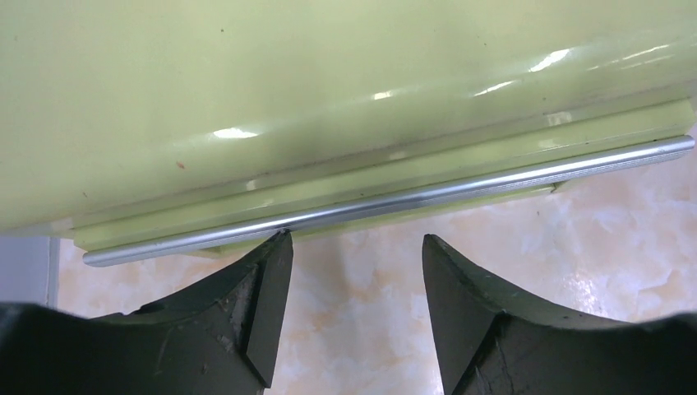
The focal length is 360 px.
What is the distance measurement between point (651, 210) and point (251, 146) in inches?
10.80

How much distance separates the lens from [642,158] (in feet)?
0.417

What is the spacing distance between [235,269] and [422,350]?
0.614 ft

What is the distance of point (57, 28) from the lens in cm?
11.3

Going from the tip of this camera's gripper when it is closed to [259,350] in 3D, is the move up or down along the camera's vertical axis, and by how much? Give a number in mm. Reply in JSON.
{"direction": "down", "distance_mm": 25}

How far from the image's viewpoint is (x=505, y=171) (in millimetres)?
133

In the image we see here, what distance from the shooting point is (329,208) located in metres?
0.140

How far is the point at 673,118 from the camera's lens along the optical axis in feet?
0.384

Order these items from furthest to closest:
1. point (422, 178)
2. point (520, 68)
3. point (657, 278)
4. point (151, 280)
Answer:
point (151, 280), point (657, 278), point (422, 178), point (520, 68)

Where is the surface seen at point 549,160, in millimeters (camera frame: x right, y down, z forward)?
(72, -14, 131)

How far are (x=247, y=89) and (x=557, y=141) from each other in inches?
4.09

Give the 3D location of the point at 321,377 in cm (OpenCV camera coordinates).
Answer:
(-2.3, 12.8, 25.2)

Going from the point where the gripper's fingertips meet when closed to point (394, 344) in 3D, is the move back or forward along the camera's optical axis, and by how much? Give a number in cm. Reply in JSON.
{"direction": "forward", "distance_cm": 10.1}

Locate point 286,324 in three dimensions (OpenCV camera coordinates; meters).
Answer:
(-0.051, 0.095, 0.265)

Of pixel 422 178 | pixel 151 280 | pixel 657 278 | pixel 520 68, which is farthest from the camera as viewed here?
pixel 151 280

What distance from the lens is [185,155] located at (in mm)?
107

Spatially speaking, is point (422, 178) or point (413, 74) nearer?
point (413, 74)

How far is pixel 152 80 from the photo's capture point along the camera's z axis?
0.108 m

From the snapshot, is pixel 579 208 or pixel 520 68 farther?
pixel 579 208

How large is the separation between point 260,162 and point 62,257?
31.2 centimetres

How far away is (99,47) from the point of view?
11.1 cm

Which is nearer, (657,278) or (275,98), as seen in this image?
(275,98)

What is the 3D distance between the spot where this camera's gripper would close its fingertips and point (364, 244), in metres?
0.122

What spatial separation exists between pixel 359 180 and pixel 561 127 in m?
0.072

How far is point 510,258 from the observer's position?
0.251 meters

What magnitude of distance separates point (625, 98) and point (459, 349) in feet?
0.291

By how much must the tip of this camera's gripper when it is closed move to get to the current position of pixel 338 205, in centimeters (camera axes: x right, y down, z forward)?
(-0.6, -1.6, -0.9)
